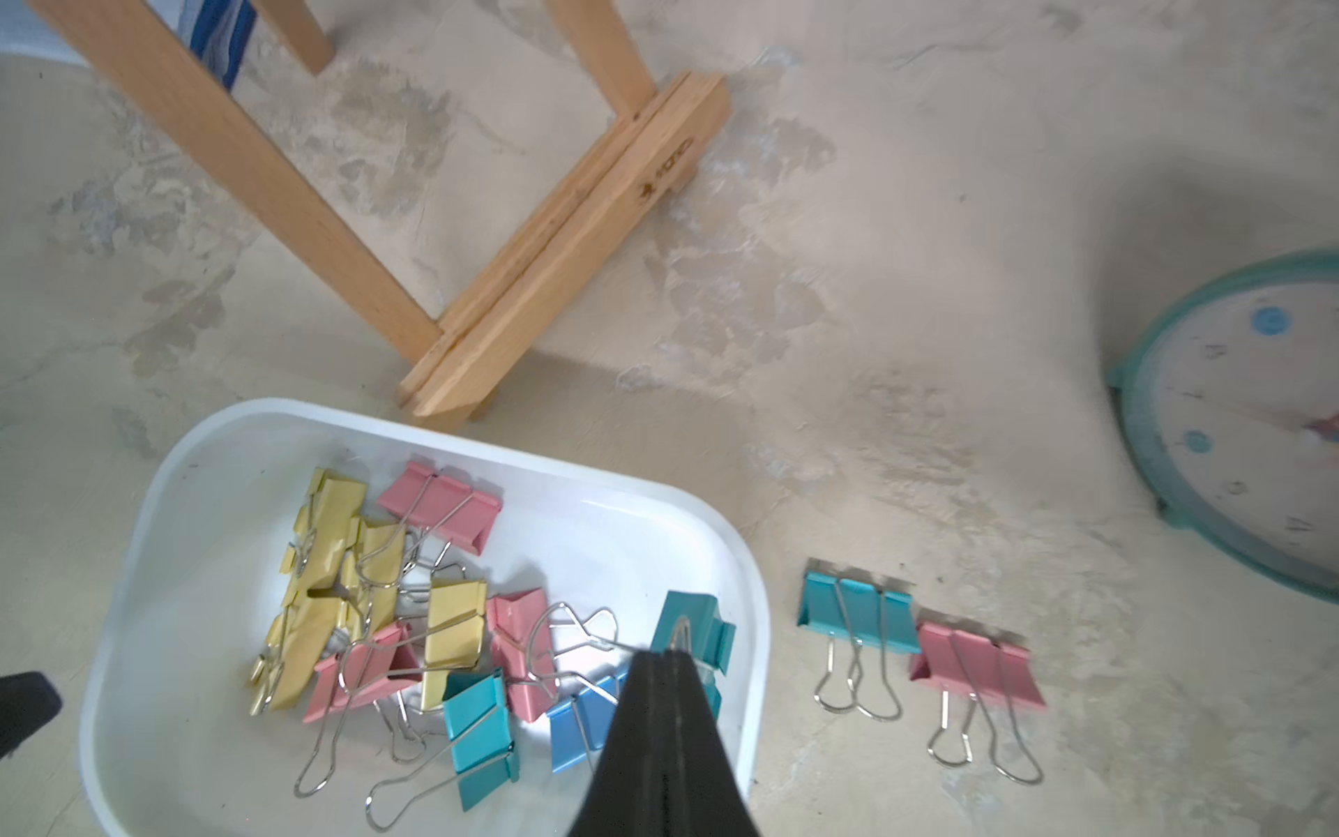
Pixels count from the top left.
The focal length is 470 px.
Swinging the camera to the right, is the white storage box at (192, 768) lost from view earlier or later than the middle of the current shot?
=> Earlier
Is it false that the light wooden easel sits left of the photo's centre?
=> No
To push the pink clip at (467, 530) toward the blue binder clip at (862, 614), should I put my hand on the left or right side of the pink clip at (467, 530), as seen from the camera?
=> Left
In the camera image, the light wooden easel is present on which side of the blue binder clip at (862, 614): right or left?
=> Left
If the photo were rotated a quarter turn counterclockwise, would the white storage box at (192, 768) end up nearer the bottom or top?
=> Bottom
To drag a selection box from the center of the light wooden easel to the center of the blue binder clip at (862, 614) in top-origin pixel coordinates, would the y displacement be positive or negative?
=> Positive
